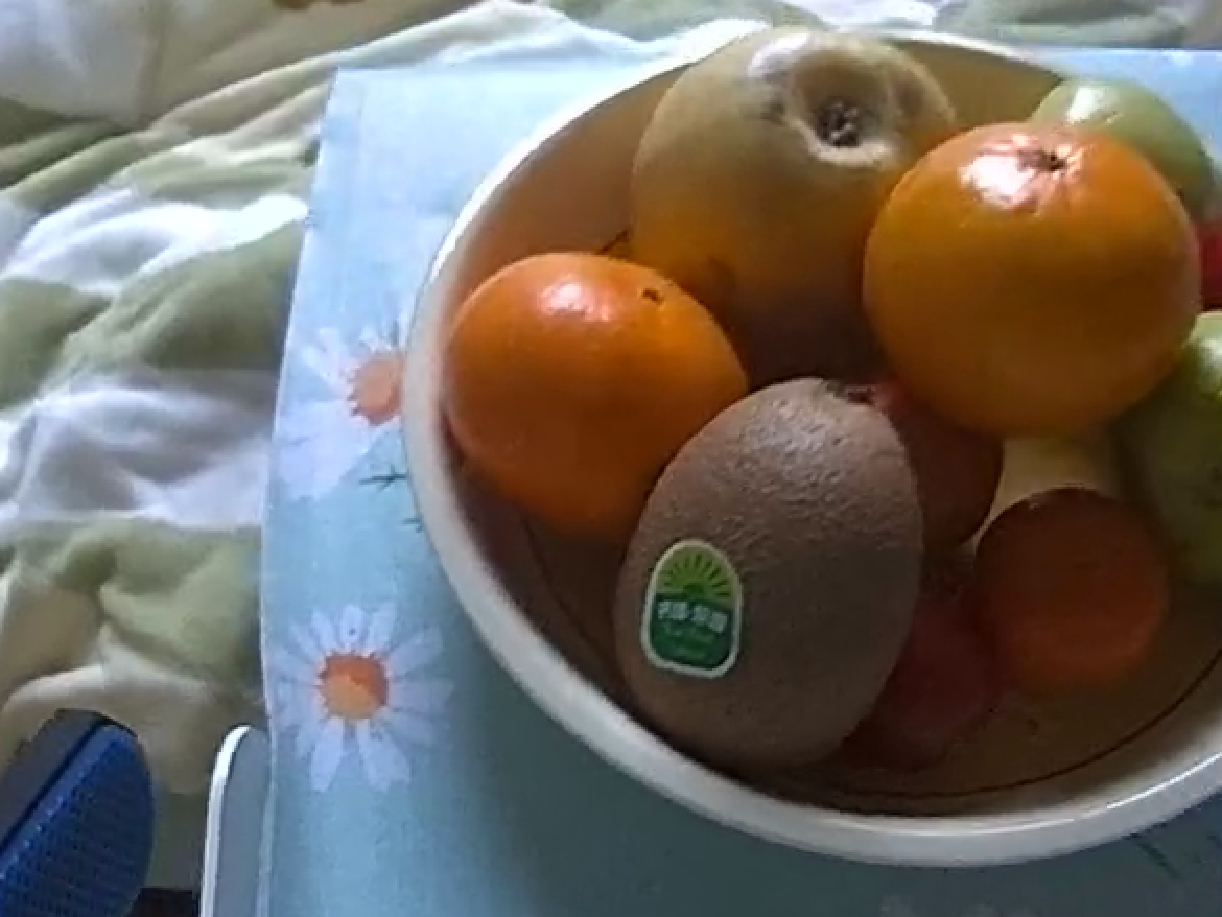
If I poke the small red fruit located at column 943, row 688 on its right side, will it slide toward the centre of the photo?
yes

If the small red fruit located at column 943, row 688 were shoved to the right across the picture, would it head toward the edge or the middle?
the edge

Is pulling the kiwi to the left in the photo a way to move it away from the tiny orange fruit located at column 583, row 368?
no

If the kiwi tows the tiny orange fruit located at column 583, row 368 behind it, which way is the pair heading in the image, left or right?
right

